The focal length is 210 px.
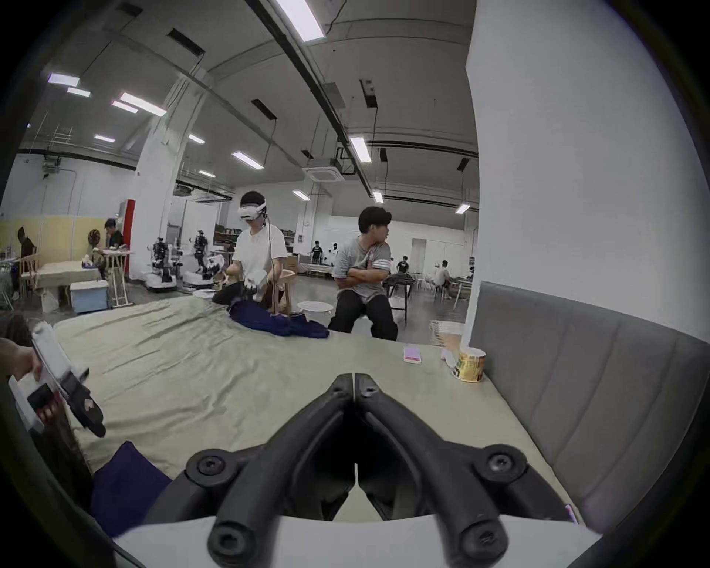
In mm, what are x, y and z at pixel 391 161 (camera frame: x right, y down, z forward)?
(1513, -5052, 7639)

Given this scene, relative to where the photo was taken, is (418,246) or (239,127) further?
(418,246)

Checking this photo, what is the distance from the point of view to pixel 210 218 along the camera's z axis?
4.68m

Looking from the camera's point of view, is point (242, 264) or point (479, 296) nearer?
point (479, 296)

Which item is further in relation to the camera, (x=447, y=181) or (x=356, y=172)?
(x=447, y=181)

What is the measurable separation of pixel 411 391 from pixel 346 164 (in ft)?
23.13

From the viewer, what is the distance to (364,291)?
156.4 cm

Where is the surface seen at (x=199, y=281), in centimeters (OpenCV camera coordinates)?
(-303.5, -5.2, 338.8)

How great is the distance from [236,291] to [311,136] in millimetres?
7310

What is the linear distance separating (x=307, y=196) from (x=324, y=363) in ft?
30.92

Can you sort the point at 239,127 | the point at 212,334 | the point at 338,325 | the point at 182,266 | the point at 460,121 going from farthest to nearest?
the point at 239,127
the point at 460,121
the point at 182,266
the point at 338,325
the point at 212,334

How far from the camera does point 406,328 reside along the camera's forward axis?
3.05m

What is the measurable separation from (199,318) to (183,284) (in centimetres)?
346.7

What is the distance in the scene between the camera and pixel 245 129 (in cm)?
544.7

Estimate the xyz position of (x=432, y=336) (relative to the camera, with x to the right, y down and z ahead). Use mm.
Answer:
(1053, 699, 2670)

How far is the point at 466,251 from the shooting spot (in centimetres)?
804.3

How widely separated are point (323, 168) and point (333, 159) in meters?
0.36

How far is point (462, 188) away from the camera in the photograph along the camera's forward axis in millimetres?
8260

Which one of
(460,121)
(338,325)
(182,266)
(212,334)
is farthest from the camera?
(460,121)

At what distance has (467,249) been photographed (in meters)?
8.03

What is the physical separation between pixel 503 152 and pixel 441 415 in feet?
4.34

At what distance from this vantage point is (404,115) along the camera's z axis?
4669 millimetres

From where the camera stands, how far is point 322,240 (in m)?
9.11
